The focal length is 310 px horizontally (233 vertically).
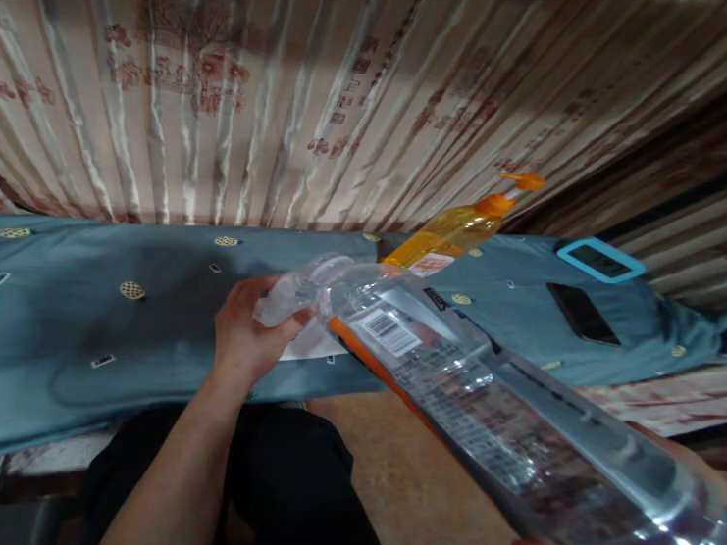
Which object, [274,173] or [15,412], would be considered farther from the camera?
[274,173]

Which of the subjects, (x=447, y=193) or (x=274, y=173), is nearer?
(x=274, y=173)

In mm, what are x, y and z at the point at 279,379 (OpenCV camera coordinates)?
(-104, 176, 383)

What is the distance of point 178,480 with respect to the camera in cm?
21.1

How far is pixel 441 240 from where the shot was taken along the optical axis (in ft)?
1.749

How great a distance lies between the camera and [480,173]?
0.989 meters

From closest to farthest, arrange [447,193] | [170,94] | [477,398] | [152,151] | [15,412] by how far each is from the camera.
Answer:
[477,398] → [15,412] → [170,94] → [152,151] → [447,193]

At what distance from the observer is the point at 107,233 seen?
386 millimetres

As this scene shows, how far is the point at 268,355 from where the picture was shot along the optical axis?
26.6 cm

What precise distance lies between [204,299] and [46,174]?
1.841ft

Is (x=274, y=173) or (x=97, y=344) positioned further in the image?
(x=274, y=173)

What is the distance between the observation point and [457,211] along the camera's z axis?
0.513 meters

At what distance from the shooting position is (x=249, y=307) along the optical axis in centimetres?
27.5

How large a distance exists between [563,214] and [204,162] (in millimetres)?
1171

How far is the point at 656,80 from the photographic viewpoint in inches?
33.41

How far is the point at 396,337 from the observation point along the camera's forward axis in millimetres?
201

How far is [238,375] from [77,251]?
349mm

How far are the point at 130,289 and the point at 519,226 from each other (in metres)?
1.404

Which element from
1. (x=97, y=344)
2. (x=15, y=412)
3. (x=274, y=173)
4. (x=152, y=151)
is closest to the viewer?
(x=15, y=412)

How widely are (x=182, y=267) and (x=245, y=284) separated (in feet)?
0.666

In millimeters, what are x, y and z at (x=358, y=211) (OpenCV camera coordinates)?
(-19, -218, 865)

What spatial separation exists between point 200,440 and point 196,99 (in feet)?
2.122

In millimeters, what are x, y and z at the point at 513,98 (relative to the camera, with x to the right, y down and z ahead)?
(303, -497, 773)
